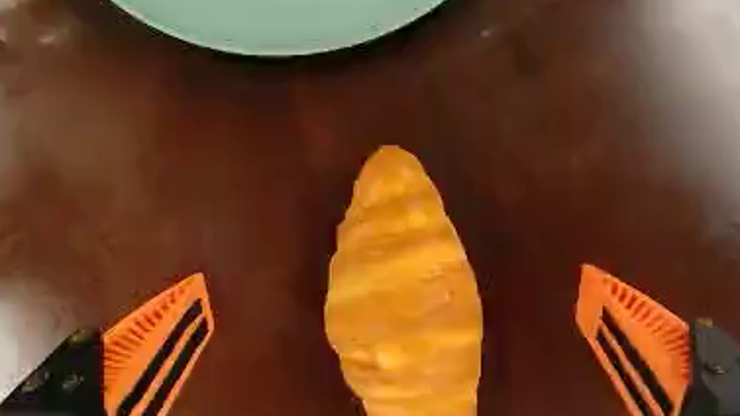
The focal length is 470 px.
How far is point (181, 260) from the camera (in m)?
0.230
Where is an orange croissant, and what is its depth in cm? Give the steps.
Location: (403, 297)
Opposite edges: (326, 312), (479, 312)
Size in pixels = 479 - 326 = 153 px
Real size ≈ 6.3 cm
Depth = focal length · real size / size in pixels = 470 · 6.3 / 153 = 19.4 cm
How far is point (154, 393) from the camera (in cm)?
14.1
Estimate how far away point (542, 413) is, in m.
0.224
